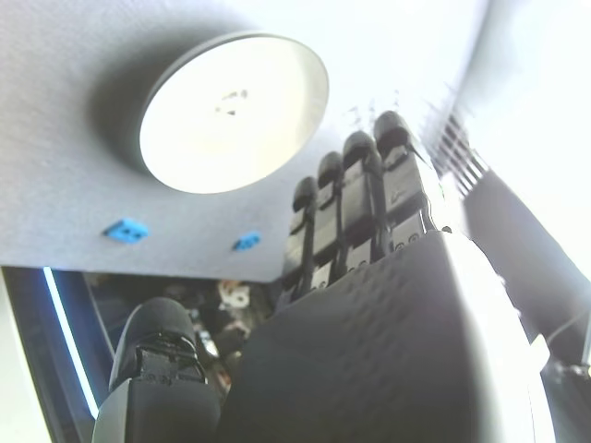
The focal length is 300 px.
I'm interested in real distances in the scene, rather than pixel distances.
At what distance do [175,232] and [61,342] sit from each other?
315 mm

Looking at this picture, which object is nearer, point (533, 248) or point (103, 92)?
point (103, 92)

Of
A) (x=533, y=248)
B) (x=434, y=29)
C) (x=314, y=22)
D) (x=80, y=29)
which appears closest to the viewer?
(x=80, y=29)

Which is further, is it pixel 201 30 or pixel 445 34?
pixel 445 34

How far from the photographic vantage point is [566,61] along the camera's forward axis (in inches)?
14.49

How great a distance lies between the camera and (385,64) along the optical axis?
36.6 cm

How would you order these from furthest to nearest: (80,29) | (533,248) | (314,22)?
(533,248) → (314,22) → (80,29)

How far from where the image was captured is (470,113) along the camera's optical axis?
54.9cm

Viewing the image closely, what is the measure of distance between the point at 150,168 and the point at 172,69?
0.284 feet

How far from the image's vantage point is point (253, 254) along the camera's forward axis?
0.69 metres

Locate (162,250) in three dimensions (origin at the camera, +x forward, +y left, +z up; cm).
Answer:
(45.3, 22.8, -2.2)

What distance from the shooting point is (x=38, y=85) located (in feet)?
0.62

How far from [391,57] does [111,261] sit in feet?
1.45

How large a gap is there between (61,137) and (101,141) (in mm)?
27

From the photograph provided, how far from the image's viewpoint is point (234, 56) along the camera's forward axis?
0.25m

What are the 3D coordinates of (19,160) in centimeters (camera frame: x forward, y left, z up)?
(22.1, 22.1, 5.7)

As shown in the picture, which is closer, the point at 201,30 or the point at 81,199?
the point at 201,30

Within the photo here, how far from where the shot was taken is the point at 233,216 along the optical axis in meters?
0.48

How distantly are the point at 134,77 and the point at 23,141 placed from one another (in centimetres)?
9.1

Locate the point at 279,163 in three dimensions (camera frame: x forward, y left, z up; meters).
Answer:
(0.373, 0.045, 0.088)

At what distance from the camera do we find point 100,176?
10.92 inches

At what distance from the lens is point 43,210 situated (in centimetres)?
27.4

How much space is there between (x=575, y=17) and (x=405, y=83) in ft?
0.64
